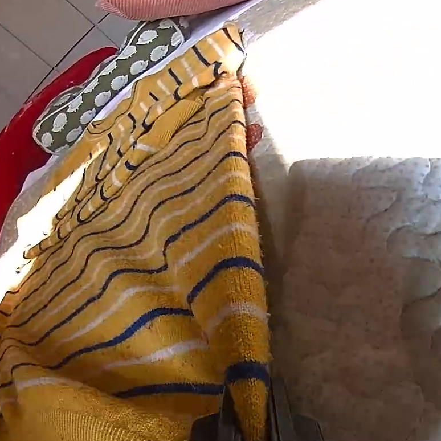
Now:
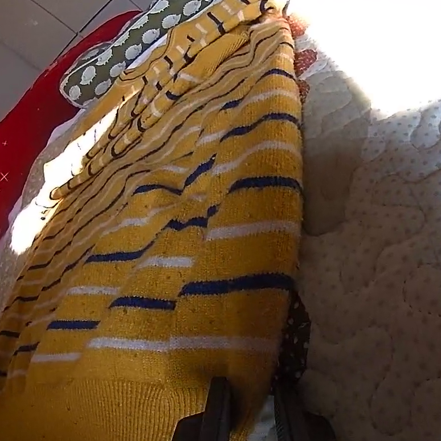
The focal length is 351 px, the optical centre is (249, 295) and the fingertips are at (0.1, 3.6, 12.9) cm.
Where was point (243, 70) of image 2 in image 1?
[197, 144]
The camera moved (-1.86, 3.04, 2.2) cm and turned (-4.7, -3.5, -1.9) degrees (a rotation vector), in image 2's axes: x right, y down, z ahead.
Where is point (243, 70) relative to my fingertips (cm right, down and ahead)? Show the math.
Match in image 1: (197, 144)
Lens distortion: too large to triangulate
Estimated depth ≈ 22.0 cm
Right of the camera ≈ -0.5 cm
Down from the camera ≈ -16.6 cm
From the fingertips = (right, down, depth) - fingertips = (-0.5, -16.6, 22.0) - (0.1, 3.6, 12.9) = (-0.6, -20.2, 9.1) cm
Is that point where the fingertips would close? no
